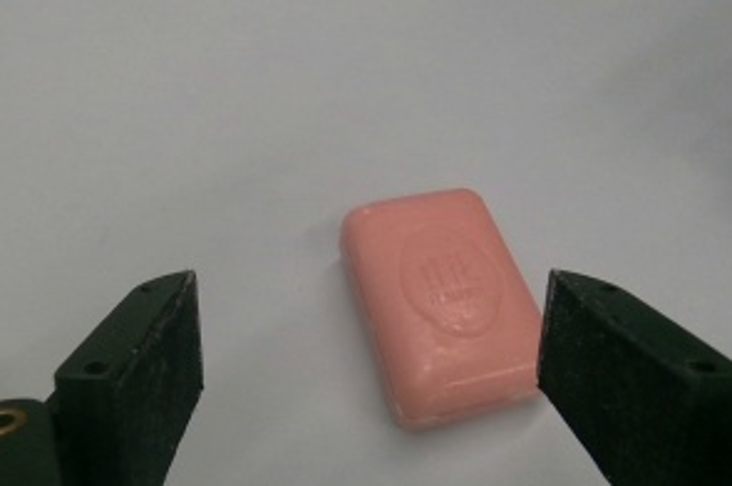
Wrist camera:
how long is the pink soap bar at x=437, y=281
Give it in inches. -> Roughly 3.0 inches at its longest.
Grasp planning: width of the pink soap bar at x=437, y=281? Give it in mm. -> Something like 51 millimetres.
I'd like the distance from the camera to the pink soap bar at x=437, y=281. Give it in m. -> Looks like 0.172 metres.
